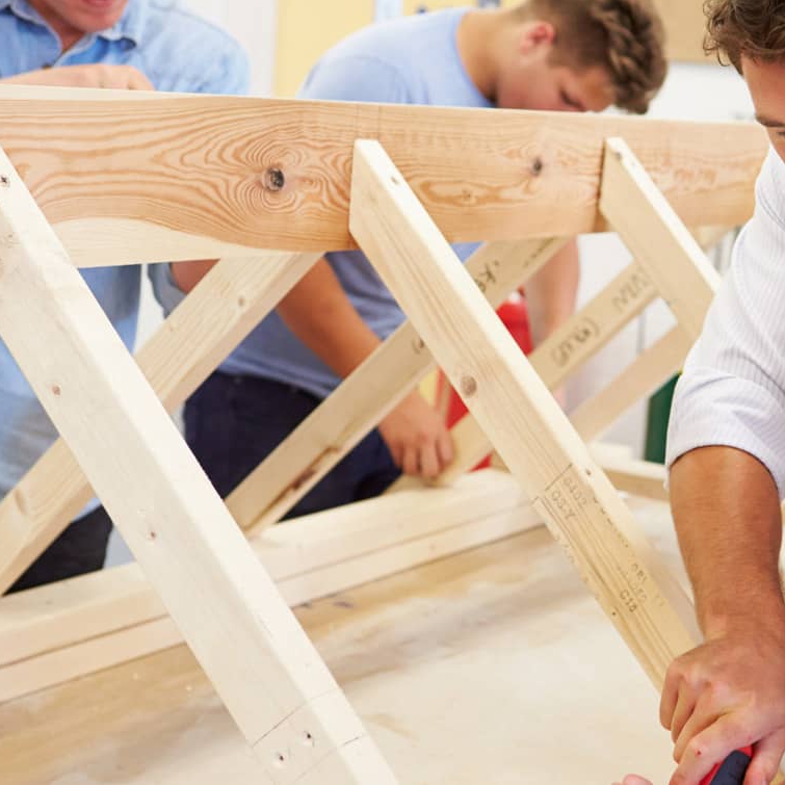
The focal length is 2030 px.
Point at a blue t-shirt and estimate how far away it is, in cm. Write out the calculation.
Location: (366, 79)
Edge pixels: (292, 383), (425, 12)
Size in pixels = sqrt((425 - 292)**2 + (383 - 12)**2) = 394 px
True size ~ 43.5 cm
Distance = focal length * true size / size in pixels = 2030 * 43.5 / 394 = 224.1 cm
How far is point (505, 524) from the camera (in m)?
2.239
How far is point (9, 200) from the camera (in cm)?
126.3
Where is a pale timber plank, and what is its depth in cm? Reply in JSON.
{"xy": [148, 479], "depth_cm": 123.0}
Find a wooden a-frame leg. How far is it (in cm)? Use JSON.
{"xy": [520, 419], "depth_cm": 148.3}
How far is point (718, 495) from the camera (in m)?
1.508
